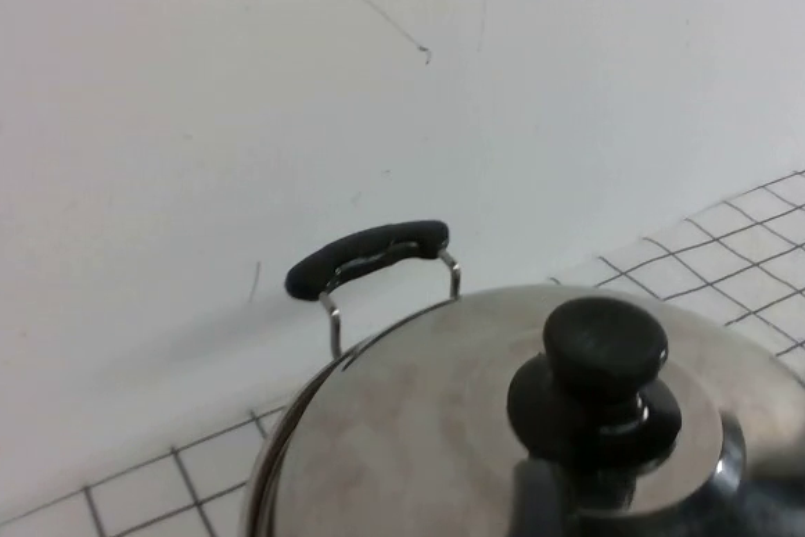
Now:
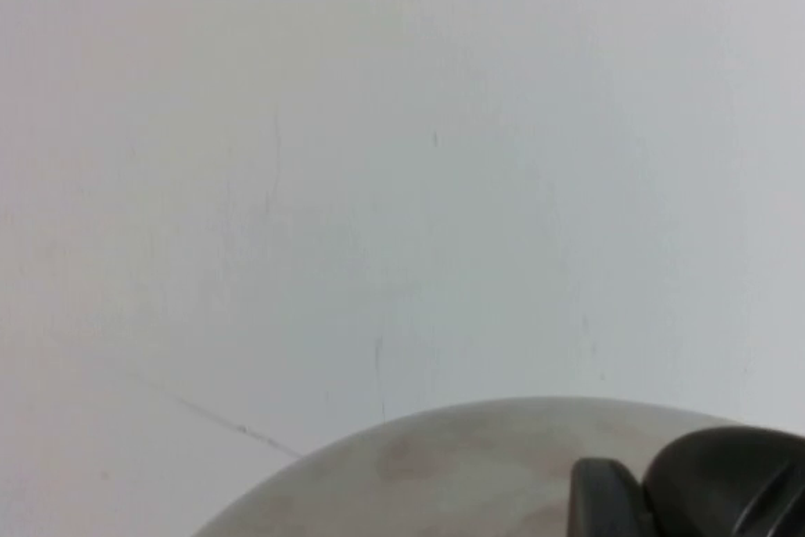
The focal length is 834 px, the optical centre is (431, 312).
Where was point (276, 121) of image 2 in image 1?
out of view
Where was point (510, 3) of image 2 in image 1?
out of view
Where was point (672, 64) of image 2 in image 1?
out of view
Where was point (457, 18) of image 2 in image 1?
out of view
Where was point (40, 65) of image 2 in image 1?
out of view
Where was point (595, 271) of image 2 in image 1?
out of view
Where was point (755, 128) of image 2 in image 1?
out of view
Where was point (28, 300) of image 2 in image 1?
out of view
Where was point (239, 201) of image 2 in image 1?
out of view
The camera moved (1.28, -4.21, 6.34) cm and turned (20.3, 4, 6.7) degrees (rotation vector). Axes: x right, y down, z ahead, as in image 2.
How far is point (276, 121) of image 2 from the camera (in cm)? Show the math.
Same point in image 1: out of view, so can't triangulate
Estimated depth ≈ 34.4 cm
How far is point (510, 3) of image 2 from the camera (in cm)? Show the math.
Same point in image 1: out of view, so can't triangulate
Estimated depth ≈ 38.4 cm
